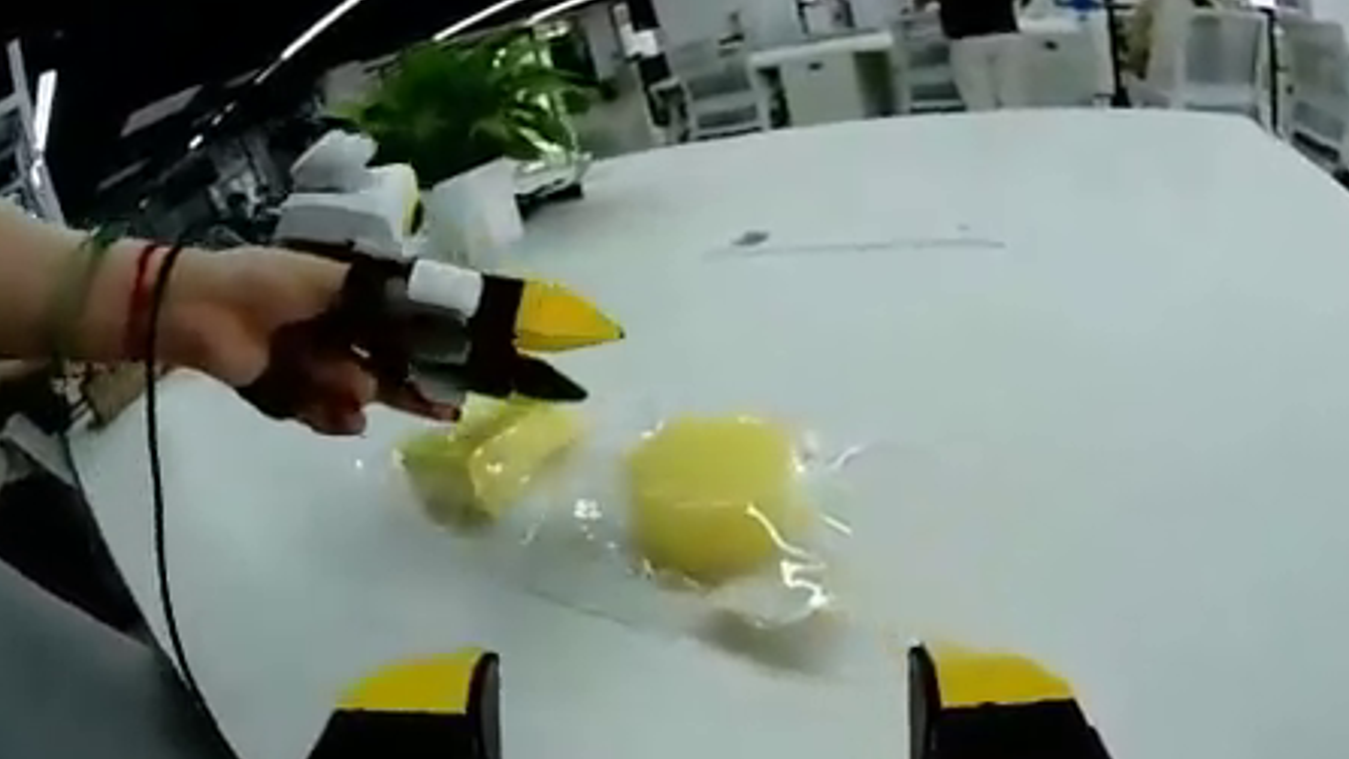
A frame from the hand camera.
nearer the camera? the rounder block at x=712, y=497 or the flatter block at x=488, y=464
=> the rounder block
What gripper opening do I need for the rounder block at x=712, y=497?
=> about 3.1 inches
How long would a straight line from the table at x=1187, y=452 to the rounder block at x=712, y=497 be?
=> about 9.2 inches
